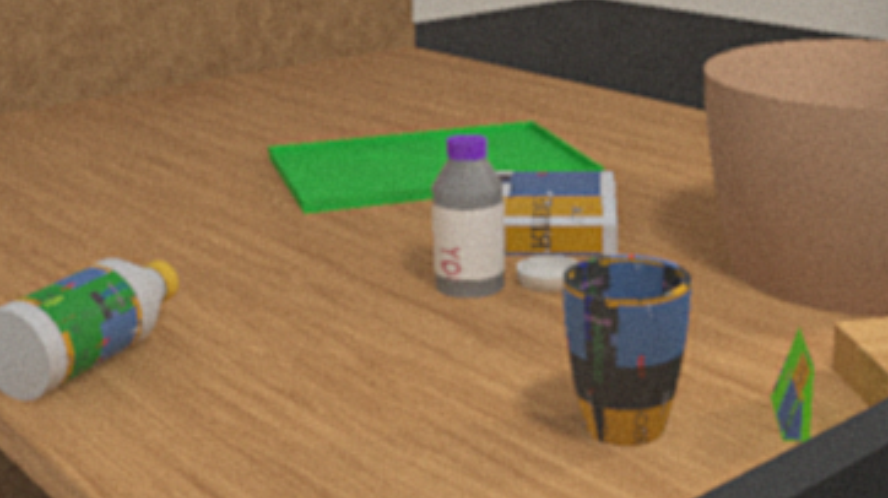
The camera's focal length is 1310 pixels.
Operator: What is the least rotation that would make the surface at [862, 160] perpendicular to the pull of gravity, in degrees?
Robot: ~85 deg.
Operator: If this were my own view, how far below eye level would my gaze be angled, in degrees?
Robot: ~19 deg.
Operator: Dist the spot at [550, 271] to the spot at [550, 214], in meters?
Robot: ~0.07 metres.
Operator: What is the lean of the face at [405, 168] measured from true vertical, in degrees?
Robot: ~90 deg.
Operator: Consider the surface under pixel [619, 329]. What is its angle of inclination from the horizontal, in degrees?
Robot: ~87 deg.
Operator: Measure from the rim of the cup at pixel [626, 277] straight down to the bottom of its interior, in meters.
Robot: ~0.09 metres.
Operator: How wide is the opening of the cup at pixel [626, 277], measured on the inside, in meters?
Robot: ~0.07 metres.
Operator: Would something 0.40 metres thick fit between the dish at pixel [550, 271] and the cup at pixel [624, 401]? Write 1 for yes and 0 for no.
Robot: 0
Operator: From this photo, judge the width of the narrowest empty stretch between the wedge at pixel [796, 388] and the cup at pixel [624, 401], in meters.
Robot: ~0.07 metres.
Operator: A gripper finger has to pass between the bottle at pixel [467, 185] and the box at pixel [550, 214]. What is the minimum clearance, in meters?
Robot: ~0.04 metres.
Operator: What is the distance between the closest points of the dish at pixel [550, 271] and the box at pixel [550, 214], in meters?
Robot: ~0.04 metres.
